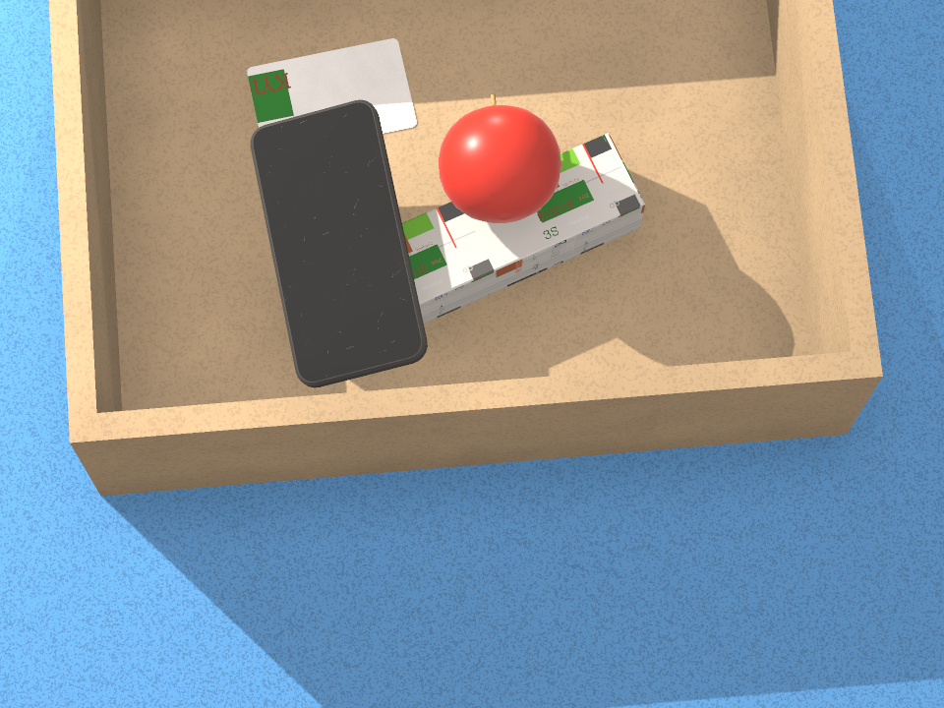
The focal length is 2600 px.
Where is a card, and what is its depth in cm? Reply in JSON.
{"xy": [335, 85], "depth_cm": 144.1}
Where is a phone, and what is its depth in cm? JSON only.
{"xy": [338, 244], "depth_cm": 135.9}
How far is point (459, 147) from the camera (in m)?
1.33
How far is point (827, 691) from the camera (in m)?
1.36
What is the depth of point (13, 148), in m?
1.43
